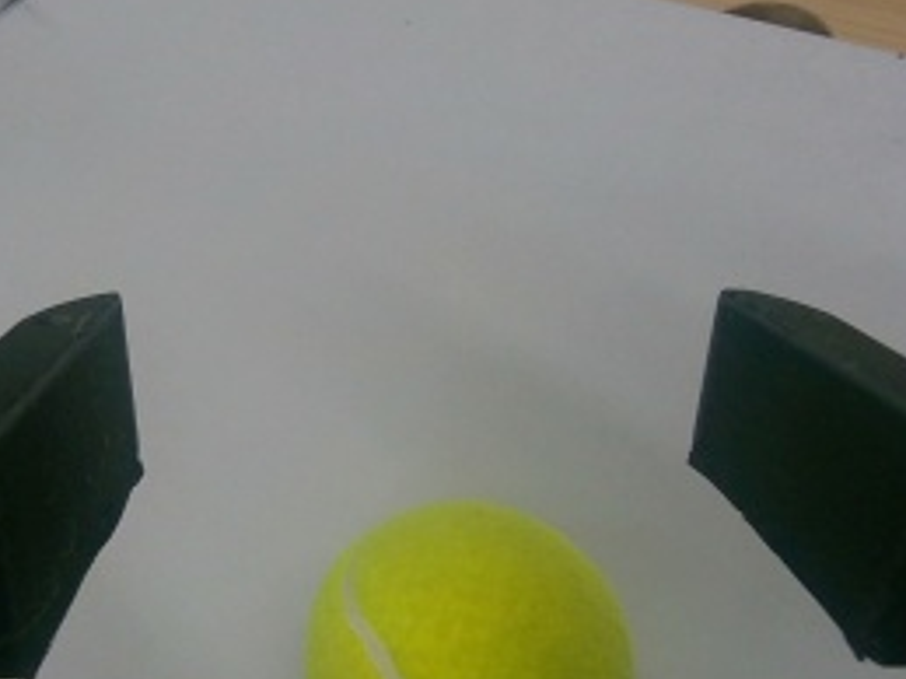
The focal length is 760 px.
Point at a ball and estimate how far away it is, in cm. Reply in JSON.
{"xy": [473, 645], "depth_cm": 13.1}
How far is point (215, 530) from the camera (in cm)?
22.1
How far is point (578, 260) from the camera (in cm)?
24.5
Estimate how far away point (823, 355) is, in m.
0.079
